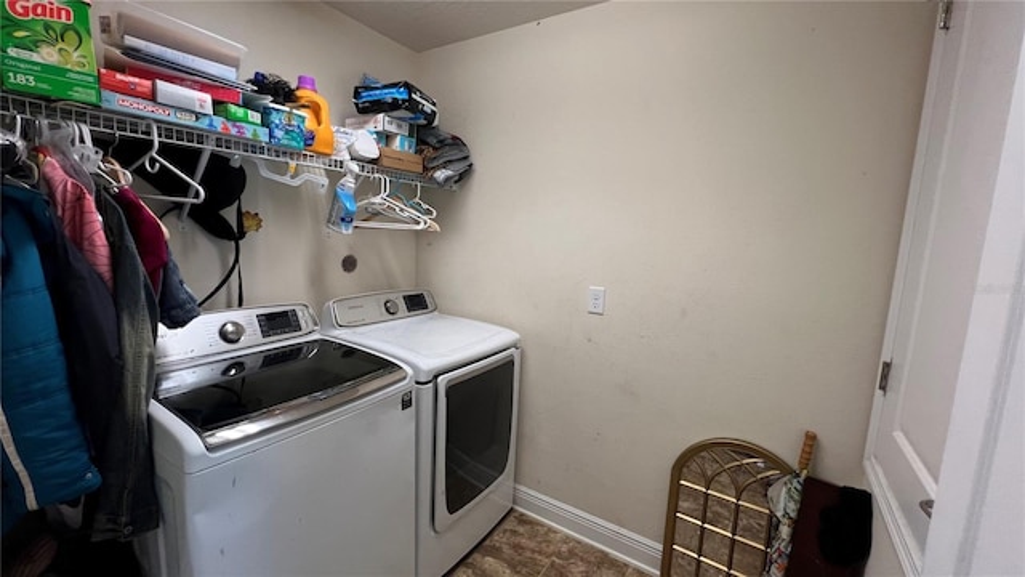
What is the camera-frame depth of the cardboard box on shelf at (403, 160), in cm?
175.9
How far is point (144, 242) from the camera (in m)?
0.960
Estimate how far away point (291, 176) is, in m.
1.520
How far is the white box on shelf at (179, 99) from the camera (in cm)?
103.0
